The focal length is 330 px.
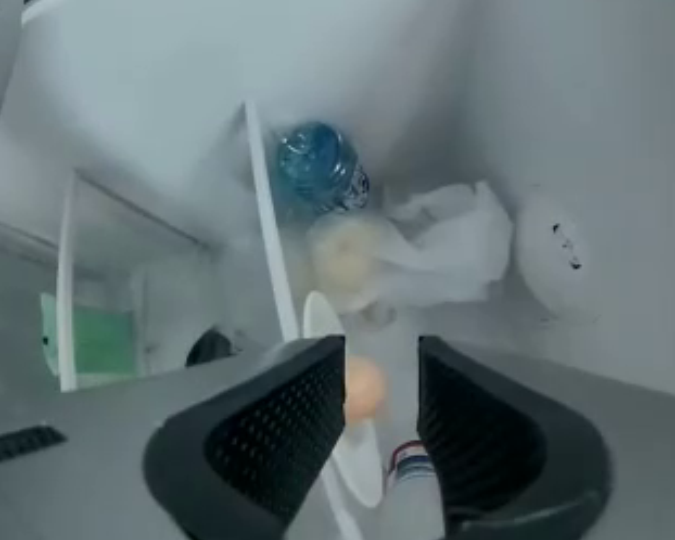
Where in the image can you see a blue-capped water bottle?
[315, 165]

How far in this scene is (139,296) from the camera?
546 millimetres

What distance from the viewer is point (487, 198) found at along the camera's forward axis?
27.1cm

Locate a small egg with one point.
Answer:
[365,391]

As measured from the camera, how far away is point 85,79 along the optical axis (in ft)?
0.618

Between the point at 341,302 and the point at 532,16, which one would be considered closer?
the point at 532,16

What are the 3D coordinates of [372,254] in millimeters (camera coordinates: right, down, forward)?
(34, -14, 321)

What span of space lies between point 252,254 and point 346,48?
1.193ft

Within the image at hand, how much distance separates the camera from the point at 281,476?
0.081 metres

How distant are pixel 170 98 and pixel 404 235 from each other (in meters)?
0.248

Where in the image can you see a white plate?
(320, 309)

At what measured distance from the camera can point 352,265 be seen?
331 millimetres

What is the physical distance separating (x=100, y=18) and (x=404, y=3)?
0.219 metres

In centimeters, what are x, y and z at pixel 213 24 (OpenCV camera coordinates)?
(-9.1, -16.2, 18.0)

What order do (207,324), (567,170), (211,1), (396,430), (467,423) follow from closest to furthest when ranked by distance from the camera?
(467,423) < (211,1) < (567,170) < (396,430) < (207,324)

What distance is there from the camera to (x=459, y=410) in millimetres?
82

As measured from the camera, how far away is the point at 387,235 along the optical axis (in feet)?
1.059

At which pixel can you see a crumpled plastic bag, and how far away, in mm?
[441, 248], 284 mm

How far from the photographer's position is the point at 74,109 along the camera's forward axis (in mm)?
211

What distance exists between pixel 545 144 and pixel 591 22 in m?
0.099

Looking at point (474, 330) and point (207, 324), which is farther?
point (207, 324)
